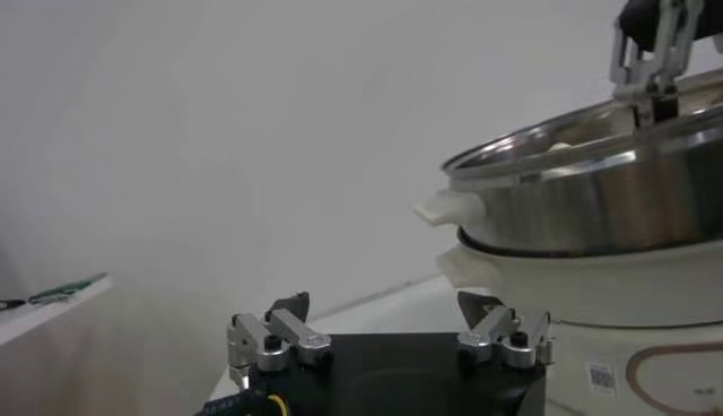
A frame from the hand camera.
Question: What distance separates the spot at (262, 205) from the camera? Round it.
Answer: 66 centimetres.

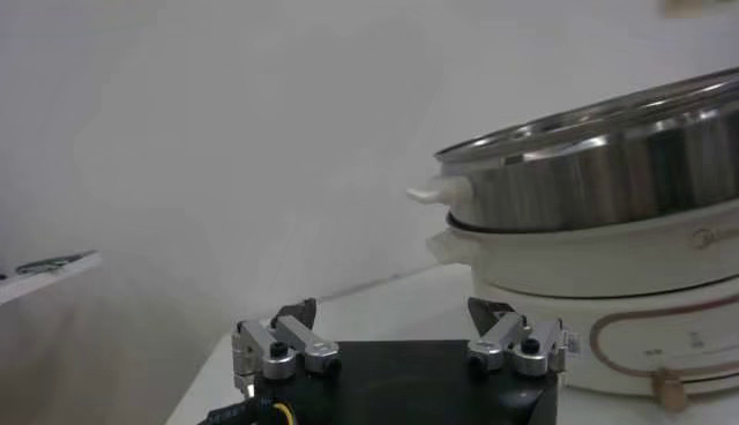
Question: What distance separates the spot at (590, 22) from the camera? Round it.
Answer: 68 centimetres.

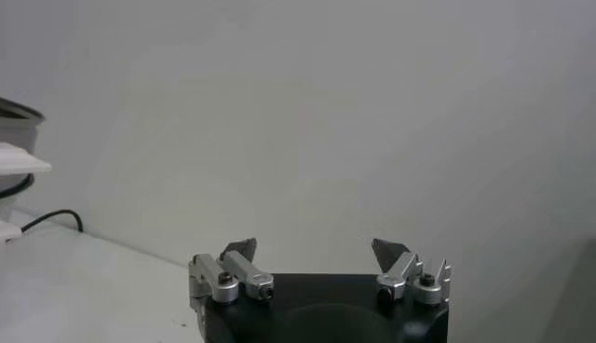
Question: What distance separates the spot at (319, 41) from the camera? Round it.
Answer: 50 centimetres.

